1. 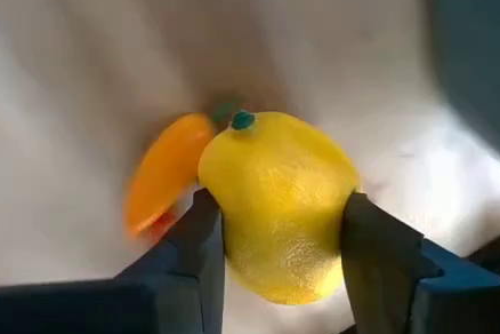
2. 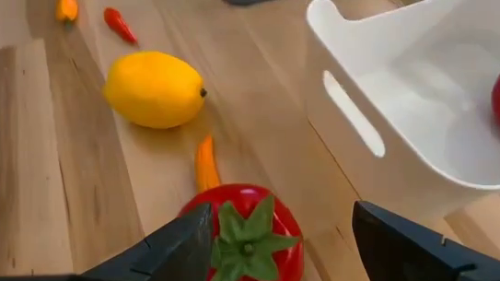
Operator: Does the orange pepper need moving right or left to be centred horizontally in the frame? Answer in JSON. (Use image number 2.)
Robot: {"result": "right"}
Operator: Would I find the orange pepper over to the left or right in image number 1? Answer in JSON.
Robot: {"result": "left"}
